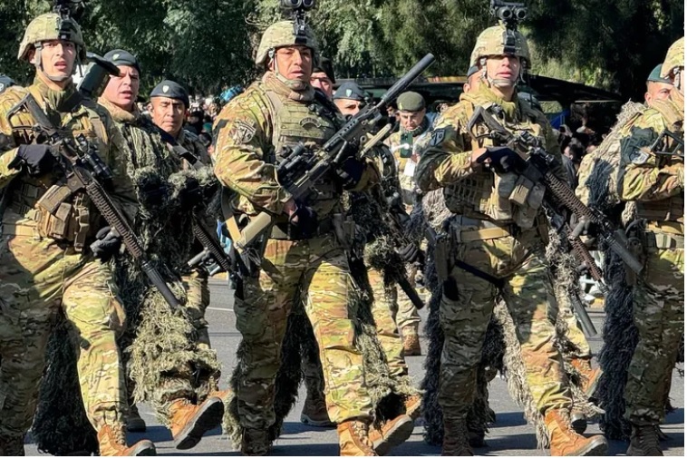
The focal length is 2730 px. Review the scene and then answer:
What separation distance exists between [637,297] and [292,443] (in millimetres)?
2298

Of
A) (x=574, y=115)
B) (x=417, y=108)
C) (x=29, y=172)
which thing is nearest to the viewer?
(x=29, y=172)

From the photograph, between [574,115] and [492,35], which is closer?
[492,35]

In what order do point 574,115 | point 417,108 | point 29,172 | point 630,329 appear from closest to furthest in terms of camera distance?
point 29,172 < point 630,329 < point 417,108 < point 574,115

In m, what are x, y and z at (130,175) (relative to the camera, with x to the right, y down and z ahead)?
(-1.25, -0.32, 16.09)

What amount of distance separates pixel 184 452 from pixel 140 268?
1.08m

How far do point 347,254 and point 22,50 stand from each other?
3.31m

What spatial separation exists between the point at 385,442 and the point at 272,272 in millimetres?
1060

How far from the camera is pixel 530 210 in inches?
575

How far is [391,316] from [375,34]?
23009 mm

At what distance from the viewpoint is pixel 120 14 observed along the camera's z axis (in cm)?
4237

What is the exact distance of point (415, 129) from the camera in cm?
2380

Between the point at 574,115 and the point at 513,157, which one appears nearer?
the point at 513,157

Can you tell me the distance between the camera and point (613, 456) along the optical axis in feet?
50.1

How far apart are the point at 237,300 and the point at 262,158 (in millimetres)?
895

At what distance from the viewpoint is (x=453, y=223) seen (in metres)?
15.1

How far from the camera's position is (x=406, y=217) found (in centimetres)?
1846

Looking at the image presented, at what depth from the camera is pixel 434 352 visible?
15.9 meters

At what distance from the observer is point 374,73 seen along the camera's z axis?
144 ft

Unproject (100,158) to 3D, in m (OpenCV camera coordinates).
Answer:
(-1.22, -0.36, 13.75)

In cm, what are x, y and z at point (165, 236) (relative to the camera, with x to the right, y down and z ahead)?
(-107, 4, 1648)

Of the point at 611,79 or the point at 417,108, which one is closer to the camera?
the point at 417,108

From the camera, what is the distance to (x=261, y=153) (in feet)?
46.2
